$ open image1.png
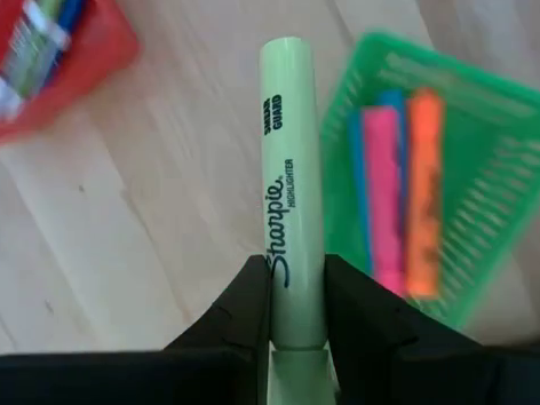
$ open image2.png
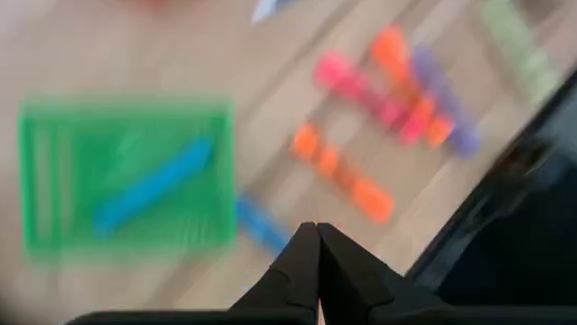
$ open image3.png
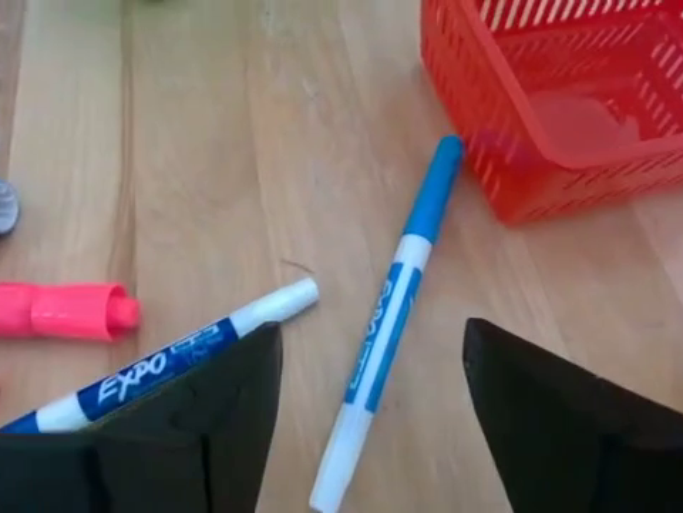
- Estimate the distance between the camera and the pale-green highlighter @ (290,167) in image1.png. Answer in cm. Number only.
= 10.0
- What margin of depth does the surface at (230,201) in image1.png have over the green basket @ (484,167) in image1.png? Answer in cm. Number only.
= 3.8
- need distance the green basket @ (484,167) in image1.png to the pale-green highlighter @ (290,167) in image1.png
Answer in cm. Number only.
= 17.9
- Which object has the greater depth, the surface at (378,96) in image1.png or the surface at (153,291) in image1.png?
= surface at (153,291) in image1.png
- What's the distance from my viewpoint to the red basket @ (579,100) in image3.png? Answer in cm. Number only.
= 19.2
